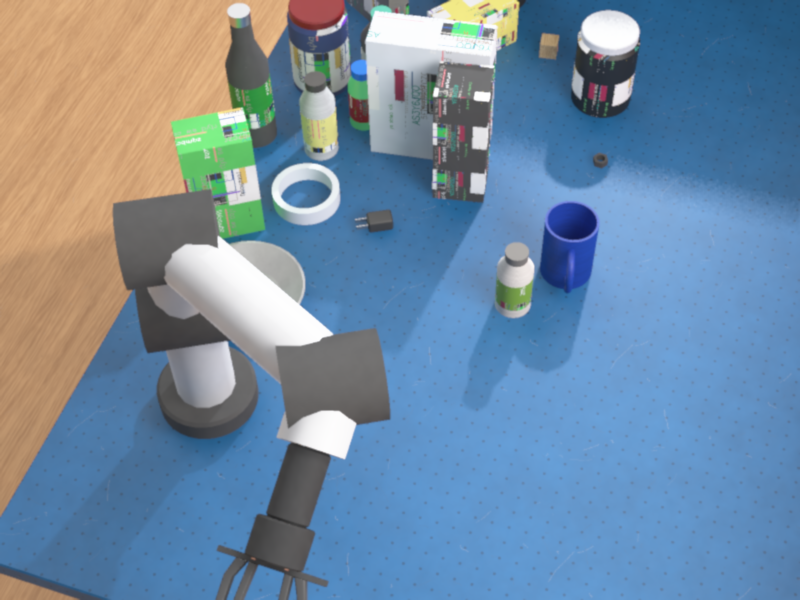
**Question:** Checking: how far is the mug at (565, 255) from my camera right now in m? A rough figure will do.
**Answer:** It's about 1.7 m away.

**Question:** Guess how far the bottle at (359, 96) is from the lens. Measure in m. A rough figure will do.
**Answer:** I'd estimate 1.8 m.

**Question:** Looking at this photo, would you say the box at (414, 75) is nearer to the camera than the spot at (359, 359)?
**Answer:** No

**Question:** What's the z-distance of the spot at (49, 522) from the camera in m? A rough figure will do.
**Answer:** 1.5 m.

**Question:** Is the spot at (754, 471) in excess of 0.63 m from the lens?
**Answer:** Yes

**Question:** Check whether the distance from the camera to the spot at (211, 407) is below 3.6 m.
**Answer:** Yes

